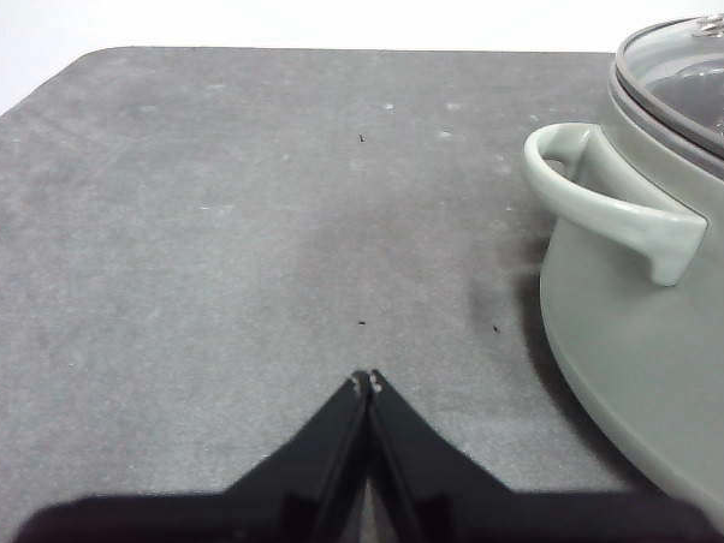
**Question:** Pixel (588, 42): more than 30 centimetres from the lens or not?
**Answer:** Yes

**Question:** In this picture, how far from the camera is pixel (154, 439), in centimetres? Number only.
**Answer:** 24.1

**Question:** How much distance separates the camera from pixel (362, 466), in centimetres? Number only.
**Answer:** 11.4

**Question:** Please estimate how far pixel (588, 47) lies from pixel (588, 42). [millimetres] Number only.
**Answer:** 6

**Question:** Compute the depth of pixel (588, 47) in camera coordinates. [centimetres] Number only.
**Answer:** 74.3

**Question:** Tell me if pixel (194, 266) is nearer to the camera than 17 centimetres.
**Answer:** No

